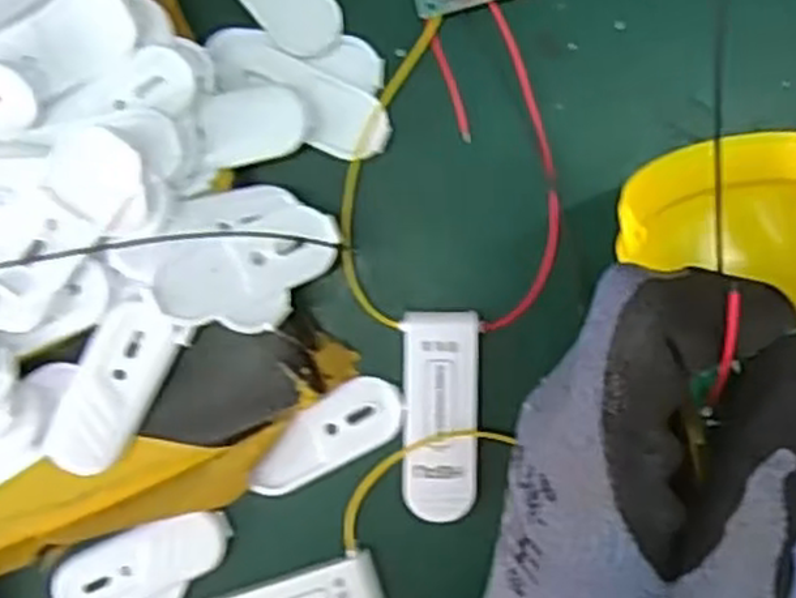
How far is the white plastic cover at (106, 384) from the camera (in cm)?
25.2
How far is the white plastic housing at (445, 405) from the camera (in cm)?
26.8
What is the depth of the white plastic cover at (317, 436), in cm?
26.9
